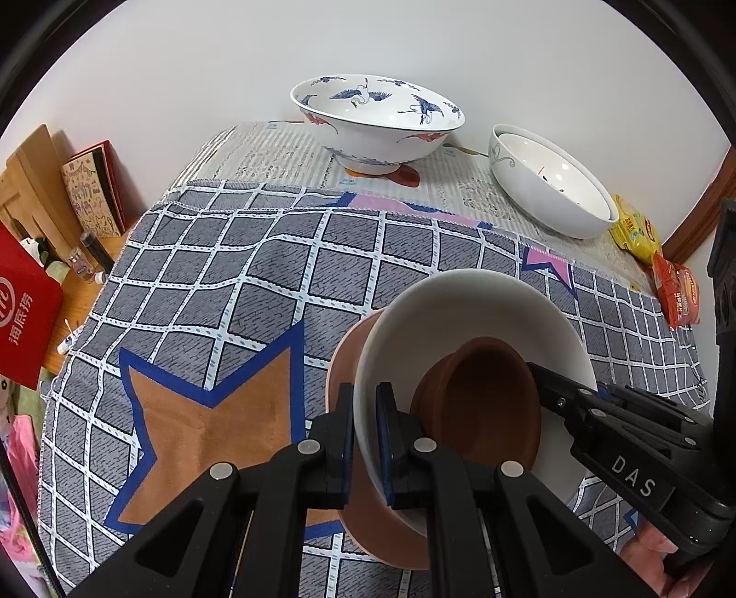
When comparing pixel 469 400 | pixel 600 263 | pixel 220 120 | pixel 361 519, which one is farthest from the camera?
pixel 220 120

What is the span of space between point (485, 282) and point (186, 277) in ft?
0.656

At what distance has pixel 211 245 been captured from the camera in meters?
0.199

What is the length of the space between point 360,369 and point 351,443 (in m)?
0.027

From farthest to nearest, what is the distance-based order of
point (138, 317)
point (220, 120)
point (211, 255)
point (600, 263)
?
1. point (220, 120)
2. point (600, 263)
3. point (211, 255)
4. point (138, 317)

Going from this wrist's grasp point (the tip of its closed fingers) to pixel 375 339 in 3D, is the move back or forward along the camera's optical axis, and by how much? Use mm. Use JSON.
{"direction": "back", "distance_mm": 26}

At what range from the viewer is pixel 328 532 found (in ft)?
0.414

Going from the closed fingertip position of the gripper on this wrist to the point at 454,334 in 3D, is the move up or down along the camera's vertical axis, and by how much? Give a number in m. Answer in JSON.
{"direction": "up", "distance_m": 0.028}

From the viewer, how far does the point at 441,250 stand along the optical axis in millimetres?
204

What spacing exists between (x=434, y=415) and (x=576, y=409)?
6.7 cm

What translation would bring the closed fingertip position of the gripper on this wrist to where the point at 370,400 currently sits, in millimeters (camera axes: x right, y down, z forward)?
(3, -5, -27)

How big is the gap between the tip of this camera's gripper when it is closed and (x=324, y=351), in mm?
52

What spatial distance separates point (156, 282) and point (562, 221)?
1.271ft

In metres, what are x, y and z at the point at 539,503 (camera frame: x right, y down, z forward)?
(0.044, 0.046, 0.050)

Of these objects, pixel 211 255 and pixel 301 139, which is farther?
pixel 301 139

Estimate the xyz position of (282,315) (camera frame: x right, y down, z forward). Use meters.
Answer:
(-0.050, -0.003, 0.171)

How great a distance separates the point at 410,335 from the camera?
0.125 metres

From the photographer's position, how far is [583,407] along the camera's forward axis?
0.088 meters

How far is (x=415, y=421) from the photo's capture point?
0.301ft

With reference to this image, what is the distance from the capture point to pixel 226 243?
199 millimetres

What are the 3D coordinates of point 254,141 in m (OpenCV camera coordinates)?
(-0.139, -0.228, 0.290)

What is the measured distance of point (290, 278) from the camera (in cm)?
18.2

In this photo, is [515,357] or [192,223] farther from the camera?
[192,223]

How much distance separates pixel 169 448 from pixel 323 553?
10.5cm

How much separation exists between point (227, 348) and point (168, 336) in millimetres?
43

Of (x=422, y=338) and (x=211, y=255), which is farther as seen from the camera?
(x=211, y=255)

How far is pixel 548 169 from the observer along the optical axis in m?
0.315
